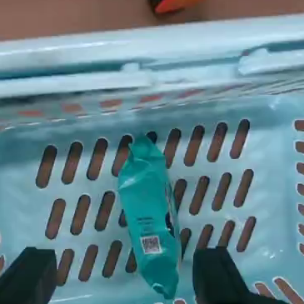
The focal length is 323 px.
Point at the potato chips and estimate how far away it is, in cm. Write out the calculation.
Position in the image: (150, 228)
Edge pixels: (133, 142), (170, 299)
Apparent span = √((170 − 133)² + (299 − 142)²) = 161 px
Real span ≈ 12.9 cm
Depth = focal length × real span / apparent span = 323 × 12.9 / 161 = 25.9 cm
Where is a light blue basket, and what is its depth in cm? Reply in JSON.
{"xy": [127, 48], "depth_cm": 9.9}
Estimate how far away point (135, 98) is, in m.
0.15
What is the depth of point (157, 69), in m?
0.11
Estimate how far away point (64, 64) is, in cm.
9.7
